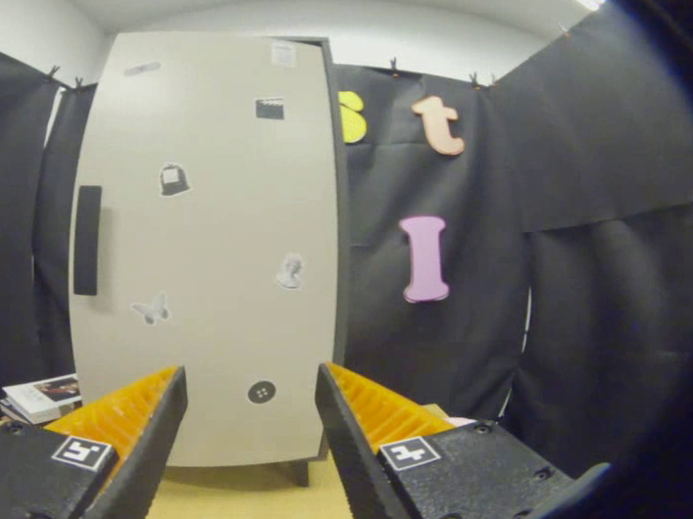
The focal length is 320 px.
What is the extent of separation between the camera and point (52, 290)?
0.595 meters

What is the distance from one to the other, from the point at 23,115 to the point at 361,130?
106.0 cm

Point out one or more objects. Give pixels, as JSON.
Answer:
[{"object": "cabinet door", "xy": [216, 259]}]

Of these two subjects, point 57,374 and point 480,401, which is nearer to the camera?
point 57,374

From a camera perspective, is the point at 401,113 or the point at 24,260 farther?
the point at 401,113

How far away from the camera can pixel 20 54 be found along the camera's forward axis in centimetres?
40.6

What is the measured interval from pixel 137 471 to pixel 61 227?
91.9 centimetres

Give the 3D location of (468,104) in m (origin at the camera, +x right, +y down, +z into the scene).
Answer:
(0.501, -0.617, 0.985)

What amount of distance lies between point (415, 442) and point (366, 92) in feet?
3.804

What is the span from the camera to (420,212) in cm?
95.0

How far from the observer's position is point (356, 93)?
3.199ft

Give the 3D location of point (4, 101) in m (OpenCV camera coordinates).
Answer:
(-0.872, -0.511, 0.352)

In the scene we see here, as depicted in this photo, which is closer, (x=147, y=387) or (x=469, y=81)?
(x=147, y=387)

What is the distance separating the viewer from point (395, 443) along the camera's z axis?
83 mm

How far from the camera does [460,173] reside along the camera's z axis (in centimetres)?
95.0

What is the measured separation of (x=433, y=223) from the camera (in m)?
0.939

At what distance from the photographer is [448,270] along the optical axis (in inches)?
36.73
